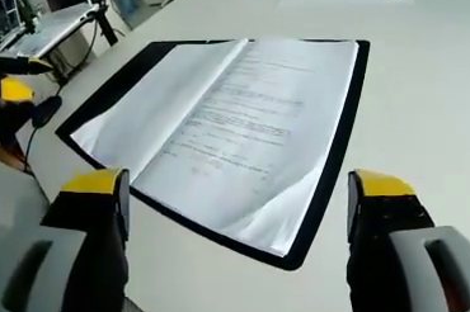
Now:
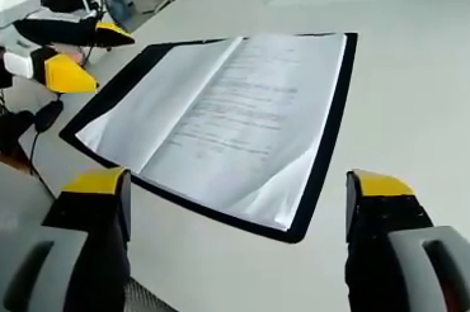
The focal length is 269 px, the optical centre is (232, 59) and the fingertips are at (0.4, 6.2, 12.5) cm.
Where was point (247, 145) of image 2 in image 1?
[246, 161]
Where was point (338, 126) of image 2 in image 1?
[346, 145]
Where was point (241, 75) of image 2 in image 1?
[245, 82]
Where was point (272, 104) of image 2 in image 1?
[276, 117]
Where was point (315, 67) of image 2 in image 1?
[323, 77]
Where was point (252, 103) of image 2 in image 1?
[254, 114]
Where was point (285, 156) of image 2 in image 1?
[286, 177]
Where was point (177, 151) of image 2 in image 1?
[172, 163]
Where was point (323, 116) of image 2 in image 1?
[330, 133]
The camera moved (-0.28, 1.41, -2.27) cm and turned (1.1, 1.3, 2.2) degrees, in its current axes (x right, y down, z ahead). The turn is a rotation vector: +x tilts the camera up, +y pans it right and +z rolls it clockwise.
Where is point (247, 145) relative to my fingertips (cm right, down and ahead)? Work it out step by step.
Match in image 1: (246, 161)
Lens distortion: too large to triangulate
Depth by eye ≈ 26.9 cm
Right of the camera ≈ 1.5 cm
Down from the camera ≈ 9.0 cm
From the fingertips = (right, down, depth) - fingertips = (1.5, 9.0, 26.9) - (0.4, 6.2, 12.5) = (1.1, 2.8, 14.4) cm
Between the fingers? no
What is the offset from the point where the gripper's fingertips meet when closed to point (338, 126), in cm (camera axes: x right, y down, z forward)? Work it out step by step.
Match in image 1: (346, 145)
Lens distortion: too large to triangulate
Depth by eye ≈ 25.9 cm
Right of the camera ≈ 11.0 cm
Down from the camera ≈ 7.0 cm
From the fingertips = (right, down, depth) - fingertips = (11.0, 7.0, 25.9) - (0.4, 6.2, 12.5) = (10.6, 0.8, 13.4) cm
Between the fingers? no
